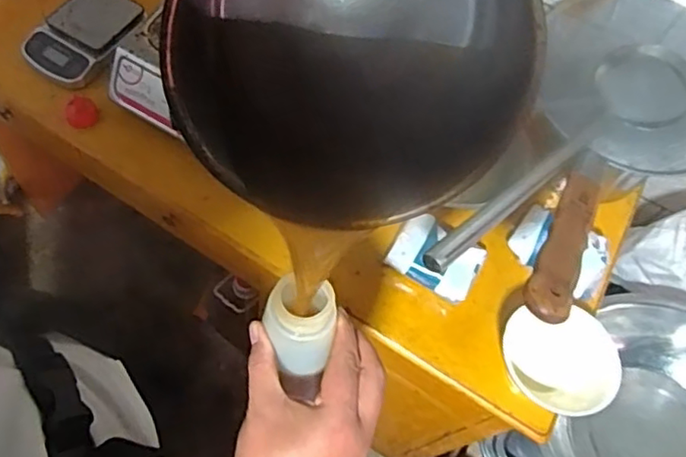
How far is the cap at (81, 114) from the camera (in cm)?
93.0
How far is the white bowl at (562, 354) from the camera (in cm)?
73.5
